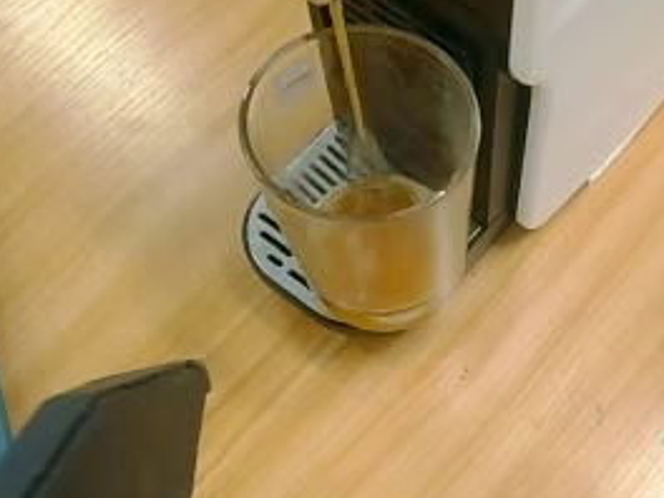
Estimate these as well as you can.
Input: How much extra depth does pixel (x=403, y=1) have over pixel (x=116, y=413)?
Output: About 14.9 cm.
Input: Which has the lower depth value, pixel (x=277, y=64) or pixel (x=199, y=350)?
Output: Pixel (x=277, y=64).
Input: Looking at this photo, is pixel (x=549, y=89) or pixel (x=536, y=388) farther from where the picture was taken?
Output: Pixel (x=536, y=388).
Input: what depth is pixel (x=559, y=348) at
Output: About 31.1 cm.
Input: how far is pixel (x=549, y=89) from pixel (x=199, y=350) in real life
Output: About 17.7 cm.
